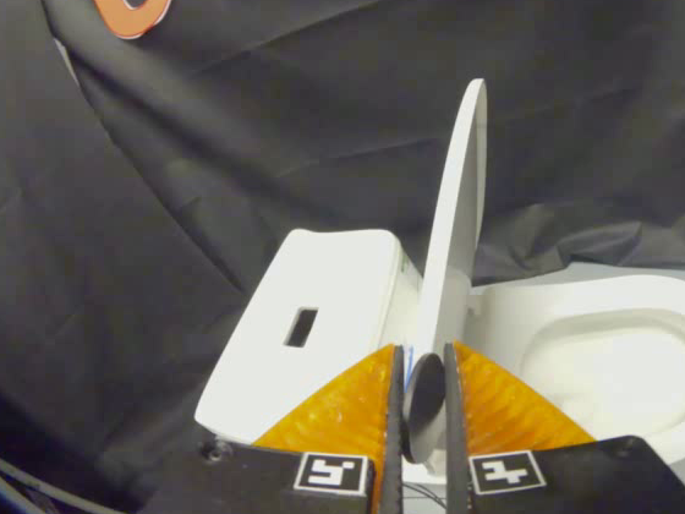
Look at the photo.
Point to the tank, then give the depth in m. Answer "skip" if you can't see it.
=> <301, 334>, 0.461 metres
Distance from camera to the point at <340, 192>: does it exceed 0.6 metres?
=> Yes.
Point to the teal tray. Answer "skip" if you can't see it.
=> skip
